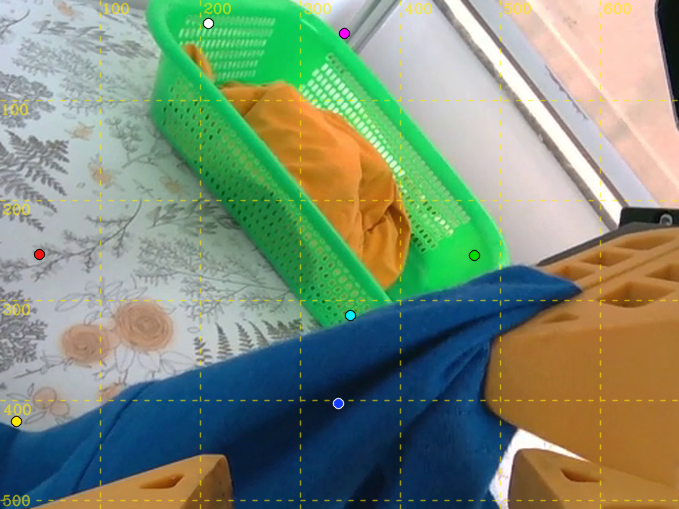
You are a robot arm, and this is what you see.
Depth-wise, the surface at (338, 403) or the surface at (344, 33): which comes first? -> surface at (338, 403)
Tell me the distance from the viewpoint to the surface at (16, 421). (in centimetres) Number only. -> 28.8
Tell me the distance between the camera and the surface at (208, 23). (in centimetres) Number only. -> 49.2
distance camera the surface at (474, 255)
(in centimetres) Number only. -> 57.9
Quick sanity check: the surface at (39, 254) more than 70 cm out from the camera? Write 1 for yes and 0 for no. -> 0
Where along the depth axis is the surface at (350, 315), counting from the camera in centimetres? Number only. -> 43.5
